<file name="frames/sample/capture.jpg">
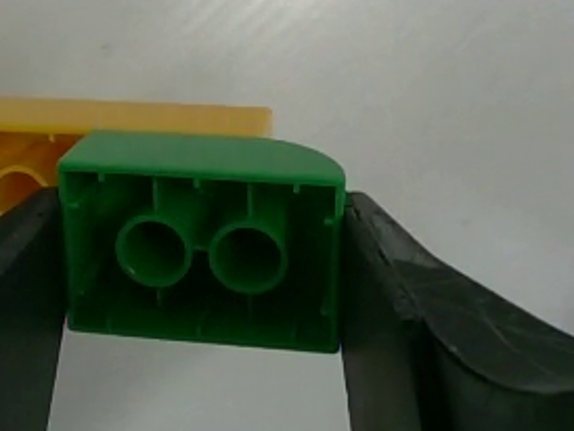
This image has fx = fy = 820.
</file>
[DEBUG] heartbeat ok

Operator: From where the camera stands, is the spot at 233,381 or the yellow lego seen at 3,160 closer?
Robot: yellow lego seen at 3,160
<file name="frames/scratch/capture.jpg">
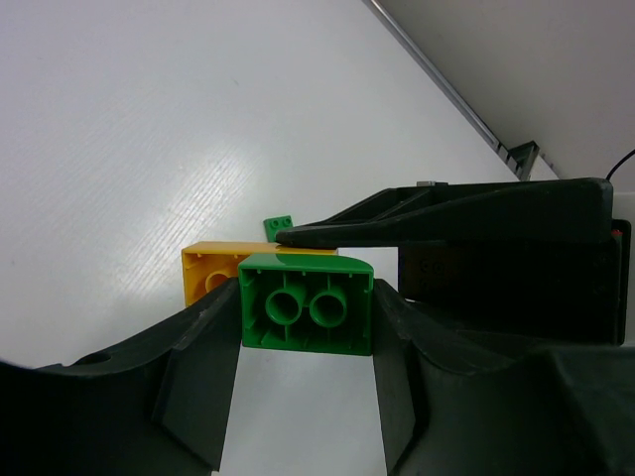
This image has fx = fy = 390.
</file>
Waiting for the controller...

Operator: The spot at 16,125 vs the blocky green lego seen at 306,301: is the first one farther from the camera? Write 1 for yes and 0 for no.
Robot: 1
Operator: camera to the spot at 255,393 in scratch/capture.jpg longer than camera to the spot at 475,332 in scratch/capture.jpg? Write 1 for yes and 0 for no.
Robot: 1
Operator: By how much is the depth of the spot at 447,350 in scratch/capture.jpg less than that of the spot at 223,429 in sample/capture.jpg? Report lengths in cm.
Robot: 22.0
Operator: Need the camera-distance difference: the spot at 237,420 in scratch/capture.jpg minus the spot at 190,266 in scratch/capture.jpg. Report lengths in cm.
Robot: 22.8
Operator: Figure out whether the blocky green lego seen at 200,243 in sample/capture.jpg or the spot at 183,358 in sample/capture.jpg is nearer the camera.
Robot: blocky green lego seen at 200,243 in sample/capture.jpg
